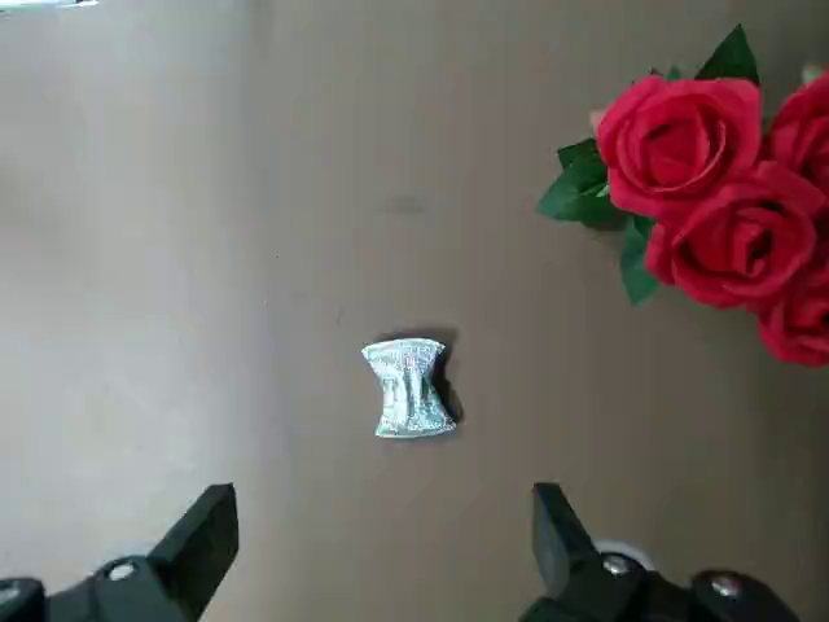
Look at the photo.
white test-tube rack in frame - N
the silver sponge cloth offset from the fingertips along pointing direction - 0.41 metres
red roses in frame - Y
